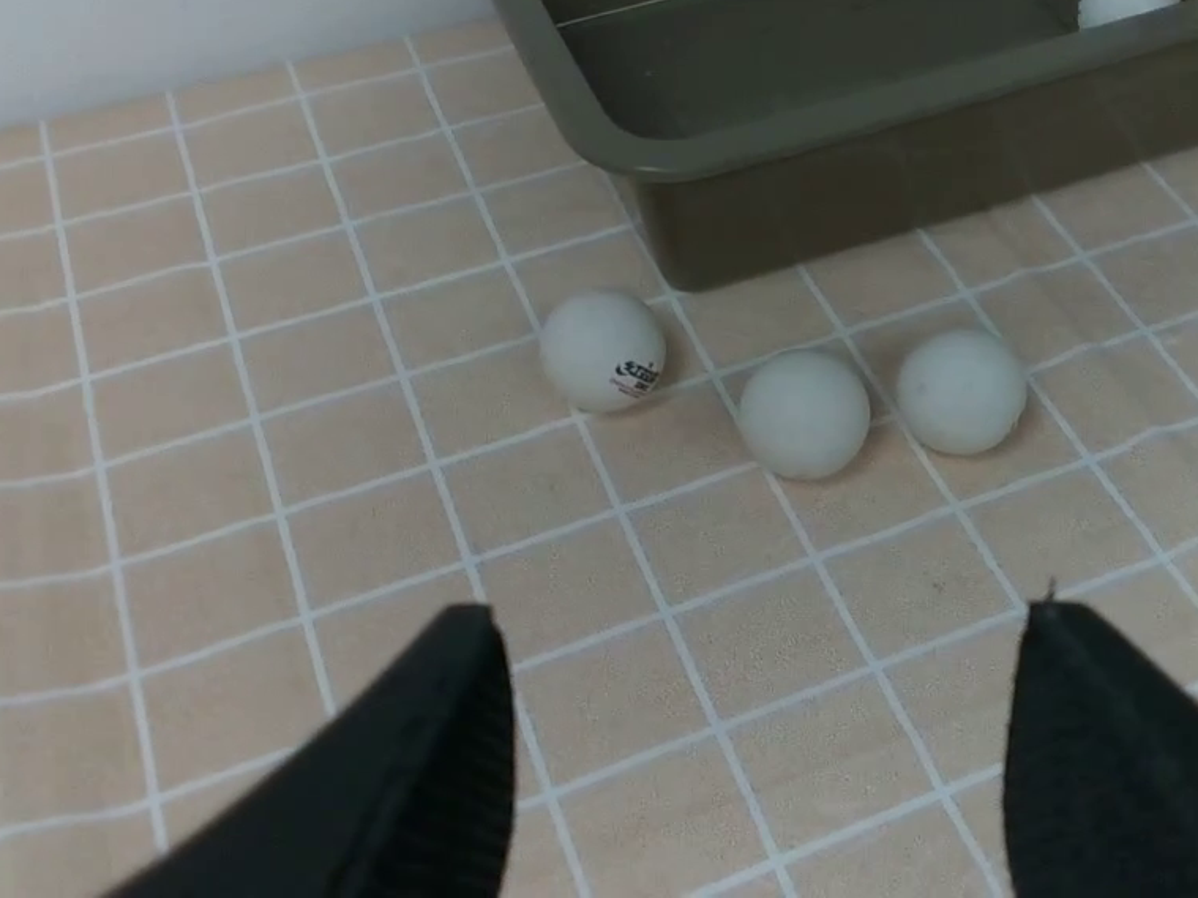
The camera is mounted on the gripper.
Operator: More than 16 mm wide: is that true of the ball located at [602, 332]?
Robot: Yep
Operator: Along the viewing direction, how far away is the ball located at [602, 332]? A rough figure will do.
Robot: 44 cm
